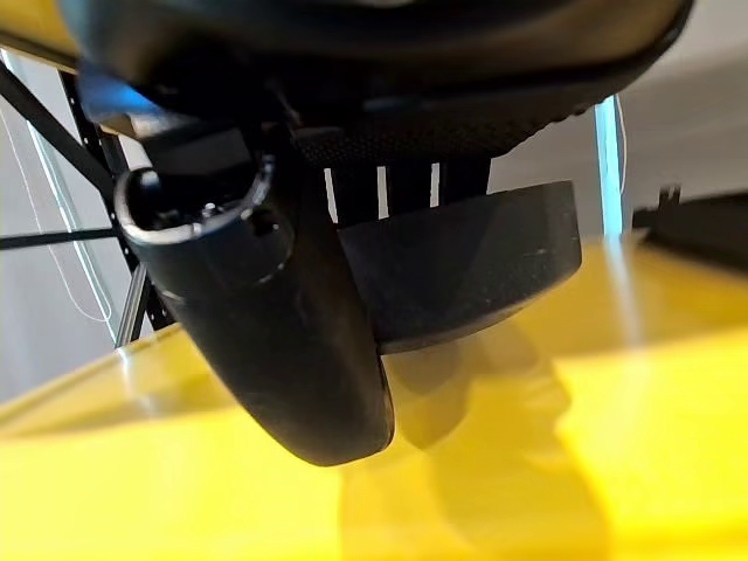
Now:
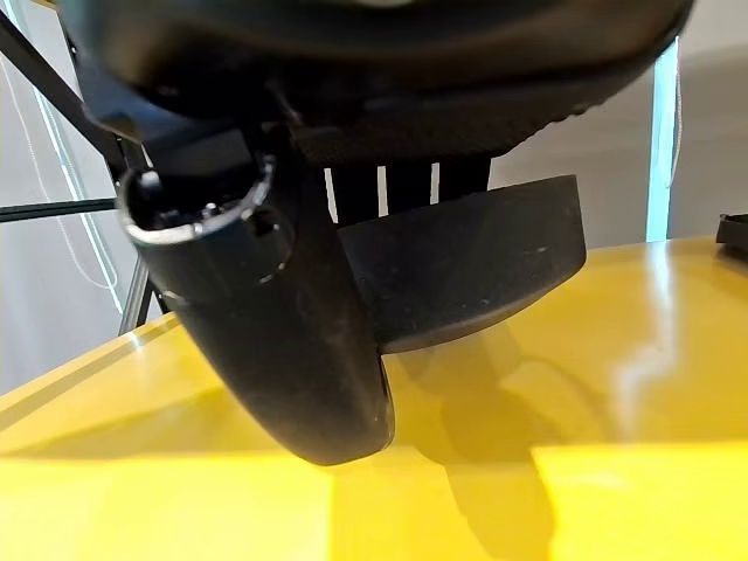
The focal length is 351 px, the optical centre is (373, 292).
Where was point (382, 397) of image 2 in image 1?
on the gripper
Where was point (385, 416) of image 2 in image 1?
on the gripper
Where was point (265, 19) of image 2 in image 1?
on the gripper
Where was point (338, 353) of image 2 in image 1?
on the gripper
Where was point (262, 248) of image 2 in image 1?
on the gripper
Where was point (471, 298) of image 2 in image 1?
on the gripper
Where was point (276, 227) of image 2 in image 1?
on the gripper
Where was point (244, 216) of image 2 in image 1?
on the gripper
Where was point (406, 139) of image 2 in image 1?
on the gripper
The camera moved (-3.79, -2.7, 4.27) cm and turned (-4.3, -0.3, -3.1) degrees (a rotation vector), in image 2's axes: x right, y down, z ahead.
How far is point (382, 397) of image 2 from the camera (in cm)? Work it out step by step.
Match in image 1: it moves with the camera, so can't triangulate
Depth ≈ 8.0 cm
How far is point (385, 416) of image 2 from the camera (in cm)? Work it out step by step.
Match in image 1: it moves with the camera, so can't triangulate
Depth ≈ 8.2 cm
